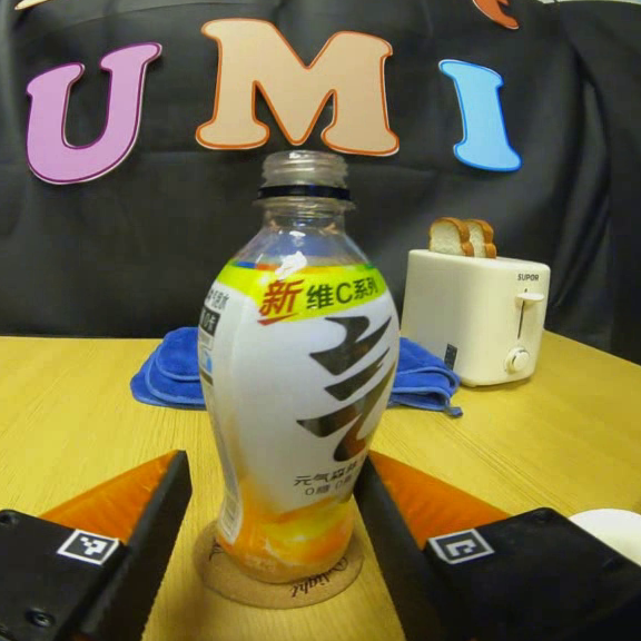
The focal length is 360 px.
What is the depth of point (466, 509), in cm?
8.5
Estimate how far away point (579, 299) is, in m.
0.617
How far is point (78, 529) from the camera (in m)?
0.075
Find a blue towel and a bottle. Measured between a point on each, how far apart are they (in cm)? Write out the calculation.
Blue towel: at (168, 378), depth ≈ 32.6 cm
Bottle: at (297, 337), depth ≈ 8.2 cm
Offset in the image plane ≈ 12.9 cm
Depth offset = 32.6 − 8.2 = 24.4 cm
Straight-line distance = √(offset in the image plane² + depth offset²) = √(12.9² + 24.4²) = 27.6 cm
